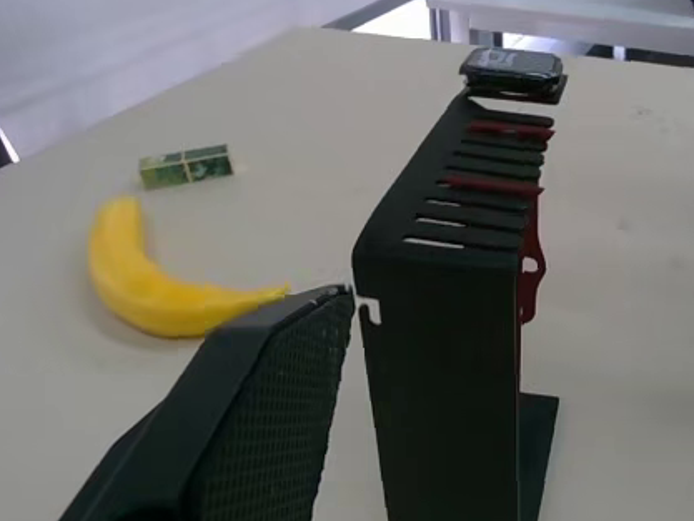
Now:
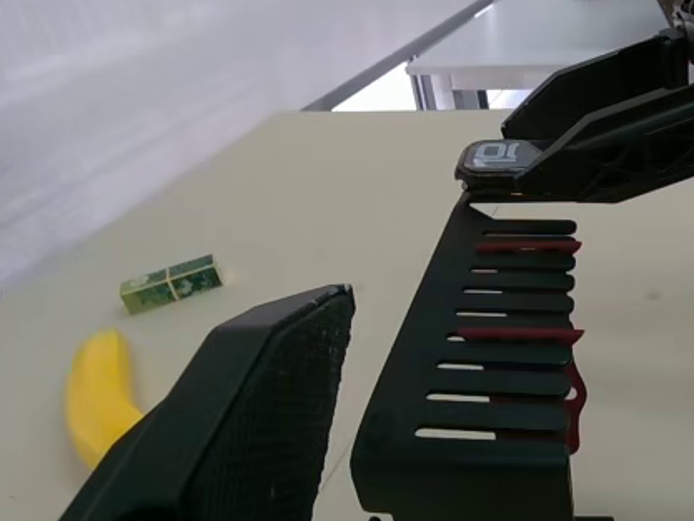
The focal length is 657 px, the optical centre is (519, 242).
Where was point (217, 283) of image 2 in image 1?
[229, 172]
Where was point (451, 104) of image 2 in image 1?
[466, 39]
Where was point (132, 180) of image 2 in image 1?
[150, 72]
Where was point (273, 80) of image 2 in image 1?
out of view
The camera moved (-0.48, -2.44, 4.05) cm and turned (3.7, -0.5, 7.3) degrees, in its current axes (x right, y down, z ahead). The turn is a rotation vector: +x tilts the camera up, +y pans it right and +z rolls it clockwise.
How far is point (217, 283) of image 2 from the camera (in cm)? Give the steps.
Same point in image 1: (229, 172)
Lens distortion: small
With the camera's turn undone = (229, 172) rotated by (-3.7, 0.5, -7.3) degrees = (233, 251)
Disparity in y = 251 - 283 = -32 px
Pixels from centre = 251 - 242 = 9 px
Depth = (focal length · move down - pixels from centre · move ahead) / disparity = (657 · (-2.44) - 9 · 4.05) / (-32) = (-1603.08 - 36.45) / (-32) = -1639.53 / (-32) = 51.2 cm
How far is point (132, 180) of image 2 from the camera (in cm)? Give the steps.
Same point in image 1: (150, 72)
Lens distortion: small
With the camera's turn undone = (150, 72) rotated by (-3.7, 0.5, -7.3) degrees = (146, 164)
Disparity in y = 164 - 180 = -16 px
Pixels from centre = 164 - 242 = -78 px
Depth = (focal length · move down - pixels from centre · move ahead) / disparity = (657 · (-2.44) - (-78) · 4.05) / (-16) = (-1603.08 - (-315.9)) / (-16) = -1287.18 / (-16) = 80.4 cm
